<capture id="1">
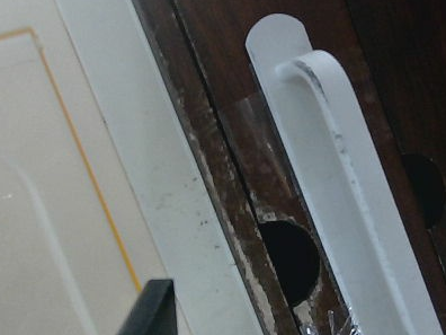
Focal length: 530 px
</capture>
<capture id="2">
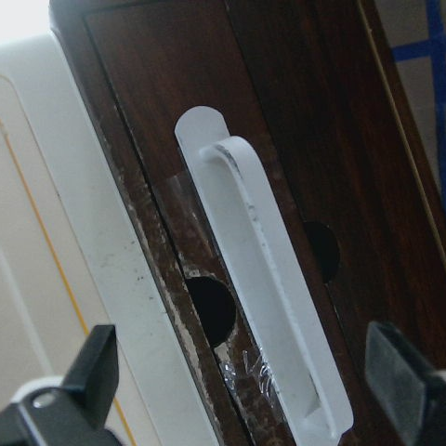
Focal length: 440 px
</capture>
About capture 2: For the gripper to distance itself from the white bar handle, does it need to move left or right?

Left

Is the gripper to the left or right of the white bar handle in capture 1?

Left

